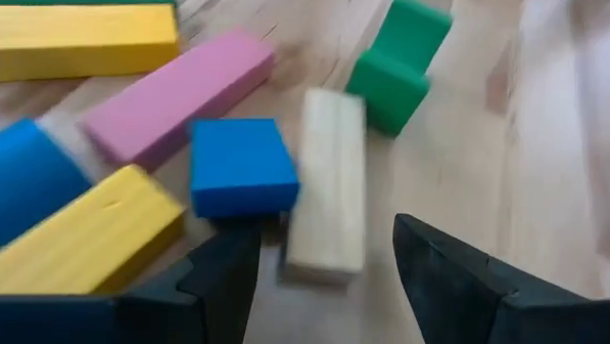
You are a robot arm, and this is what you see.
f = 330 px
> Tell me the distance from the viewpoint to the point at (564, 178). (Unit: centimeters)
16.2cm
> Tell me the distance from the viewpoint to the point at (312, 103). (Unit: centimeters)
13.0cm
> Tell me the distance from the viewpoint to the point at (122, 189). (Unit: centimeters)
9.6cm
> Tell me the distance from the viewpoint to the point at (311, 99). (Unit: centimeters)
13.1cm
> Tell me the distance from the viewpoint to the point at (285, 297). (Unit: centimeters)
10.5cm
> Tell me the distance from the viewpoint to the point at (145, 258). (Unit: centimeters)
9.6cm
